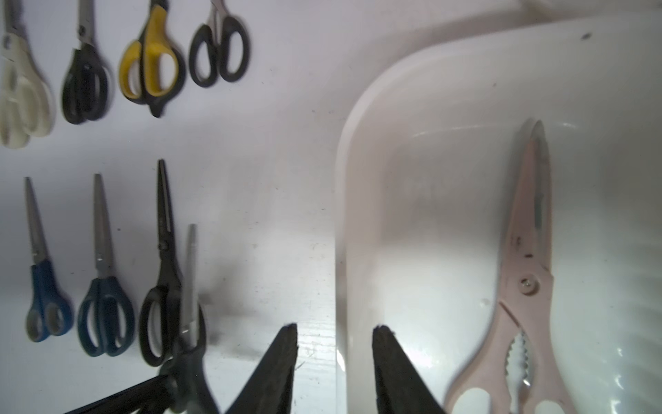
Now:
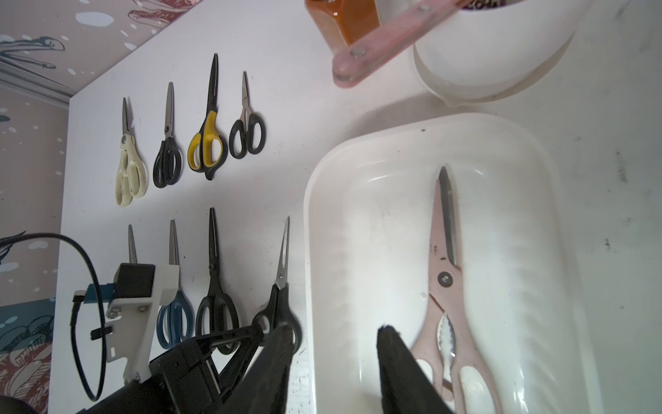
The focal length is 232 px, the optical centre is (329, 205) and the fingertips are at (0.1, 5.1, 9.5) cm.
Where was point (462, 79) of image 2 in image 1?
out of view
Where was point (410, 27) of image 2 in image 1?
out of view
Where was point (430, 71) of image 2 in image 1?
out of view
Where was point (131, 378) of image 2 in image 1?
out of view
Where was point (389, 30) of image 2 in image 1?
out of view
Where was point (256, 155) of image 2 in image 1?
[234, 84]
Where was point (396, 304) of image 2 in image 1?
[442, 312]
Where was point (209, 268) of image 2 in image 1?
[159, 248]
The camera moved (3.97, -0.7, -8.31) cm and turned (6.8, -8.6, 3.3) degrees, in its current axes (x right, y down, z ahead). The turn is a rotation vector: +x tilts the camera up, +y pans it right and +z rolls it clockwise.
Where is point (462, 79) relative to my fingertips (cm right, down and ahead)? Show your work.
Same point in image 1: out of view, so can't triangulate
Depth ≈ 18.2 cm
Right of the camera ≈ 10.5 cm
Down from the camera ≈ -9.2 cm
Offset = (right, down, depth) − fingertips = (10.5, -9.2, 18.2) − (0.1, 5.1, 9.5) = (10.4, -14.3, 8.7) cm
Would the fingertips close on that exact spot? no
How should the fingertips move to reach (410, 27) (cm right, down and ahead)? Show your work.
Same point in image 1: out of view, so can't triangulate
Depth ≈ 11.0 cm
Right of the camera ≈ 3.8 cm
Down from the camera ≈ -7.9 cm
Offset = (right, down, depth) − fingertips = (3.8, -7.9, 11.0) − (0.1, 5.1, 9.5) = (3.7, -13.0, 1.5) cm
Would the fingertips close on that exact spot? no
